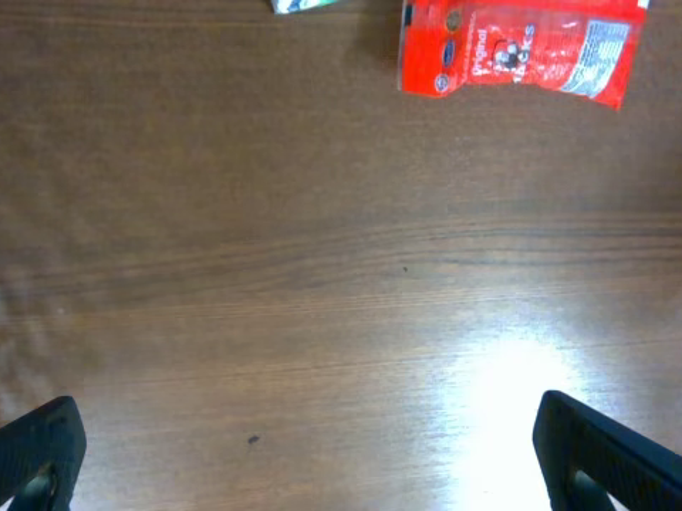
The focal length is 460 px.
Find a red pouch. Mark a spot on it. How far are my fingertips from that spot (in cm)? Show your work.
Where the fingertips would meet: at (307, 419), depth ≈ 9.5 cm
Red pouch: at (559, 44), depth ≈ 26.4 cm
Ahead = object depth - fingertip depth = 26.4 - 9.5 = 16.9 cm
Right of the fingertips ≈ 14.3 cm
Down from the fingertips ≈ -15.6 cm
Distance = √(ahead² + right² + down²) = √(16.9² + 14.3² + (-15.6)²) = 27.1 cm
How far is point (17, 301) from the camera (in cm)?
30.3
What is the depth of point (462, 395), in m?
0.358
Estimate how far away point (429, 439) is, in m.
0.364
